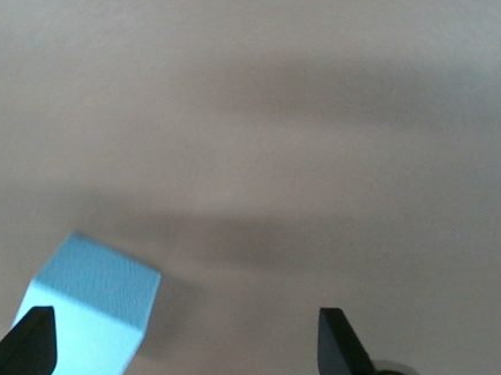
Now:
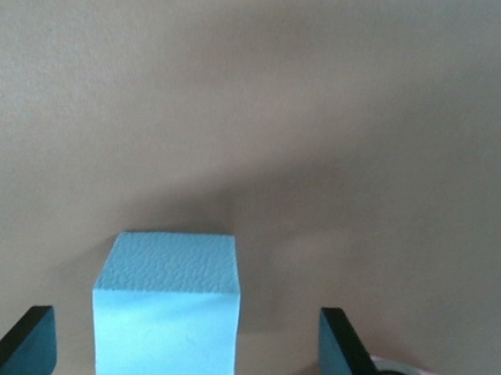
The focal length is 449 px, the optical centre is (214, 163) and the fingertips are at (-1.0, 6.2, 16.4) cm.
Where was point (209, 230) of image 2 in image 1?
[144, 259]
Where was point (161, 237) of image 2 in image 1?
[102, 251]
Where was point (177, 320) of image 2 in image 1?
[88, 331]
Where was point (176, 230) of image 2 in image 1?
[117, 249]
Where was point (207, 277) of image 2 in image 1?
[125, 304]
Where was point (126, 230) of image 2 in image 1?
[77, 232]
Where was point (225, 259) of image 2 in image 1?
[146, 291]
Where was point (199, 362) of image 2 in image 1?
[91, 372]
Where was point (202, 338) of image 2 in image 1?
[101, 352]
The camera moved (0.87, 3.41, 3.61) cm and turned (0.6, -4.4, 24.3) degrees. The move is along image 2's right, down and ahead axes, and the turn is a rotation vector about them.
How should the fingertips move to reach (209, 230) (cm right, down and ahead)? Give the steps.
Match in image 1: (144, 259)
Lens distortion: small
Without the rotation = (144, 259) rotated by (-0.6, 4.4, -24.3) degrees = (224, 276)
Disparity in y = 276 − 230 = 46 px
Pixels from centre = 276 − 163 = 113 px
Depth = (focal length × move down − pixels from centre × move ahead) ÷ disparity = (449 × 3.41 − 113 × 3.61) ÷ 46 = (1531.09 − 407.93) ÷ 46 = 1123.16 ÷ 46 = 24.4 cm
Right of the camera = (x − centre x) × depth ÷ focal length = (209 − 214) × 24.4 ÷ 449 = -0.3 cm
Down from the camera = (y − centre y) × depth ÷ focal length = (230 − 163) × 24.4 ÷ 449 = 3.6 cm
Offset = (right, down, depth) − fingertips = (-0.3, 3.6, 24.4) − (-1.0, 6.2, 16.4) = (0.7, -2.6, 8.0) cm
Between the fingers? no
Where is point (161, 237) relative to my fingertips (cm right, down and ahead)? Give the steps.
Match in image 1: (102, 251)
Lens distortion: small
Without the rotation = (102, 251) rotated by (-0.6, 4.4, -24.3) degrees = (183, 285)
Disparity in y = 285 − 237 = 48 px
Pixels from centre = 285 − 163 = 122 px
Depth = (focal length × move down − pixels from centre × move ahead) ÷ disparity = (449 × 3.41 − 122 × 3.61) ÷ 48 = (1531.09 − 440.42) ÷ 48 = 1090.67 ÷ 48 = 22.7 cm
Right of the camera = (x − centre x) × depth ÷ focal length = (161 − 214) × 22.7 ÷ 449 = -2.7 cm
Down from the camera = (y − centre y) × depth ÷ focal length = (237 − 163) × 22.7 ÷ 449 = 3.7 cm
Offset = (right, down, depth) − fingertips = (-2.7, 3.7, 22.7) − (-1.0, 6.2, 16.4) = (-1.7, -2.5, 6.3) cm
Between the fingers? no
